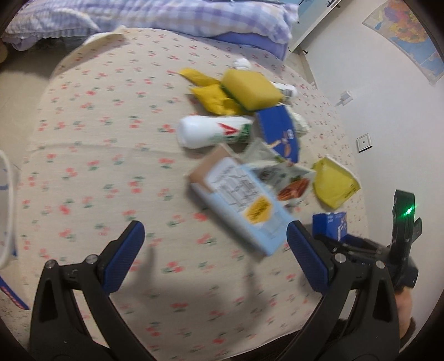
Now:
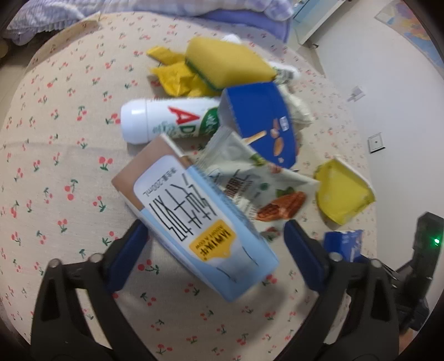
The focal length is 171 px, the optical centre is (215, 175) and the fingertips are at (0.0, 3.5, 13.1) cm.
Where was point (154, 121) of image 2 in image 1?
[209, 132]
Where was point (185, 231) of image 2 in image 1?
[240, 205]
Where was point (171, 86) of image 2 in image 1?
[213, 106]
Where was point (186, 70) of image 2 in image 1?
[222, 93]
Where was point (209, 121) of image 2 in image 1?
[243, 133]
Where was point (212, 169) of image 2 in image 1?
[249, 166]
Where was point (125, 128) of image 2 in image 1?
[188, 137]
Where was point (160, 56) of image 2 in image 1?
[194, 78]
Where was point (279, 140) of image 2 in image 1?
[288, 146]
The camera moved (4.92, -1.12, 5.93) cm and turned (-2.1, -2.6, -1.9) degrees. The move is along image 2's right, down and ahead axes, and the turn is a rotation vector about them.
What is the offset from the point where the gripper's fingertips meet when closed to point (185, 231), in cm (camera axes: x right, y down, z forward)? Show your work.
Same point in image 1: (240, 205)
Lens distortion: small
With the camera's turn undone = (240, 205) rotated by (2.1, 2.6, 1.9) degrees = (247, 200)
Shift in x = 247 - 185 = 62 px
Pixels from centre = 247 - 215 = 32 px
Depth = (focal length × move right - pixels from centre × move ahead) / shift = (171 × 4.92 - 32 × 5.93) / 62 = (841.32 - 189.76) / 62 = 651.56 / 62 = 10.5 cm
Right of the camera ≈ -1.9 cm
Down from the camera ≈ 3.6 cm
Offset = (right, down, depth) - fingertips = (-1.9, 3.6, 10.5) - (0.0, 3.5, 13.1) = (-1.9, 0.1, -2.6) cm
If I closed now, would that point be between the fingertips? yes
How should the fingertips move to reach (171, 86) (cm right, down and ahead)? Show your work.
Same point in image 1: (213, 106)
Lens distortion: too large to triangulate
Estimated depth ≈ 13.1 cm
Right of the camera ≈ -3.9 cm
Down from the camera ≈ -7.7 cm
Offset = (right, down, depth) - fingertips = (-3.9, -7.7, 13.1) - (0.0, 3.5, 13.1) = (-3.9, -11.2, 0.0) cm
If I closed now, would that point be between the fingertips? no
